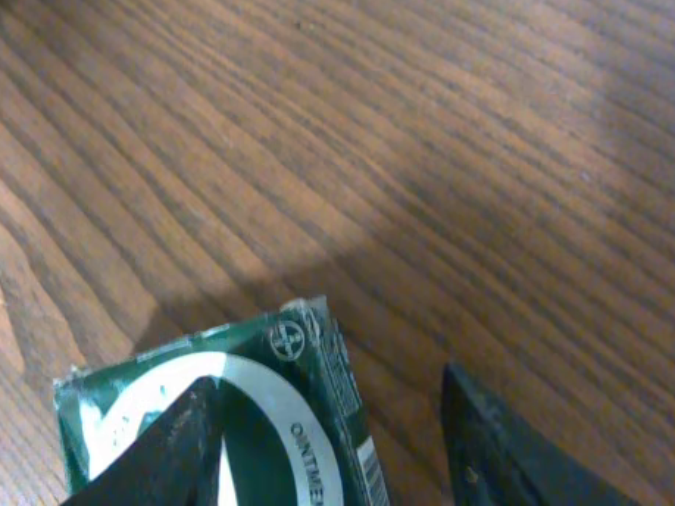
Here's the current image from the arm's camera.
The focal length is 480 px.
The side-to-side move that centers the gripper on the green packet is 0.4 centimetres left.
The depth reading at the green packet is 9.1 centimetres.
